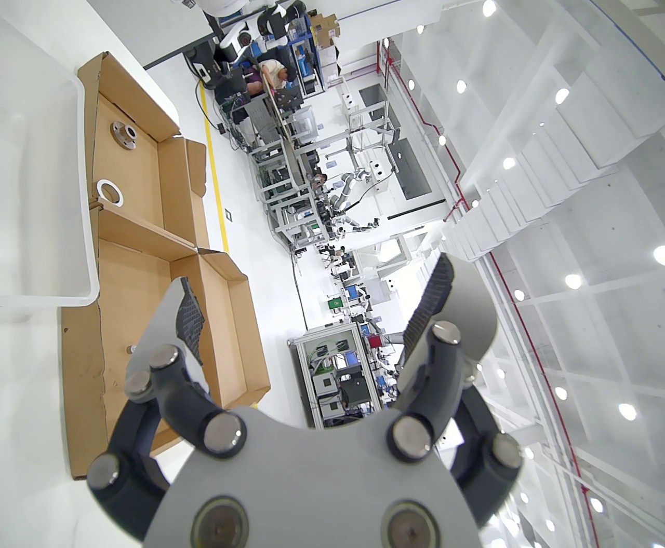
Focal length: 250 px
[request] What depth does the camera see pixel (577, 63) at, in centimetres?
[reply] 218.8
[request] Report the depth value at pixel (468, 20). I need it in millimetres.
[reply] 3425
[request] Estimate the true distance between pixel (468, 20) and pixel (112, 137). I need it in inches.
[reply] 206.3
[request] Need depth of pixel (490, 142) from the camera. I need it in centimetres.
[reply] 354.9
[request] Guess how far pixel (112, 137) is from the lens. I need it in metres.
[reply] 0.457
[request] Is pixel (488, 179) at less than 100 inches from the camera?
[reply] no
